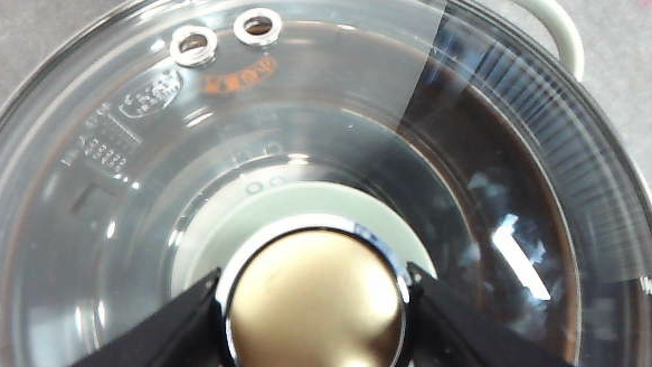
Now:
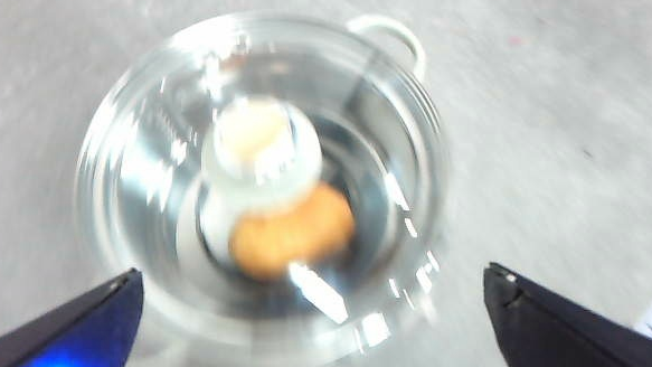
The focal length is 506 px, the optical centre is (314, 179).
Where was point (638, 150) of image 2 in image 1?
out of view
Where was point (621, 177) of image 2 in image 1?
out of view
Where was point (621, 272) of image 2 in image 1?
out of view
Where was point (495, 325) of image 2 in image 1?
on the gripper
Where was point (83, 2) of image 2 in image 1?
out of view
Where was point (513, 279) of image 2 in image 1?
on the gripper
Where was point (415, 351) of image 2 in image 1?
out of view
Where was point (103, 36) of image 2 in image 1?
out of view
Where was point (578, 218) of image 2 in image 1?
out of view
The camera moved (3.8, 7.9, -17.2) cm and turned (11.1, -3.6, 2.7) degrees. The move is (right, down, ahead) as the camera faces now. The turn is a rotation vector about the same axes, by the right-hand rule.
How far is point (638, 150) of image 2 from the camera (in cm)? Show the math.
Match in image 1: out of view, so can't triangulate
Depth by eye ≈ 48.2 cm
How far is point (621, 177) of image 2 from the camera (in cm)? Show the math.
Match in image 1: out of view, so can't triangulate
Depth by eye ≈ 47.3 cm
